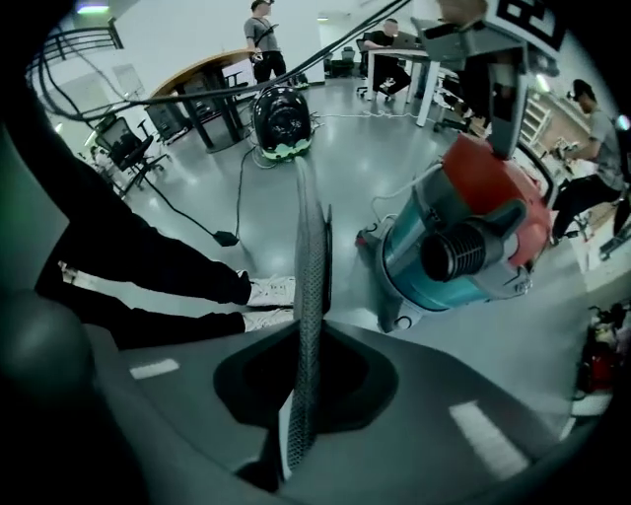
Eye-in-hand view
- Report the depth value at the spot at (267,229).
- approx. 24.1 in
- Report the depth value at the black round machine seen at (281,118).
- approx. 21.5 in
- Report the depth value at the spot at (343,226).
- approx. 22.9 in
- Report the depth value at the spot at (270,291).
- approx. 15.9 in
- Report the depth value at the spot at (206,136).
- approx. 41.4 in
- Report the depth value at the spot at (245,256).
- approx. 22.4 in
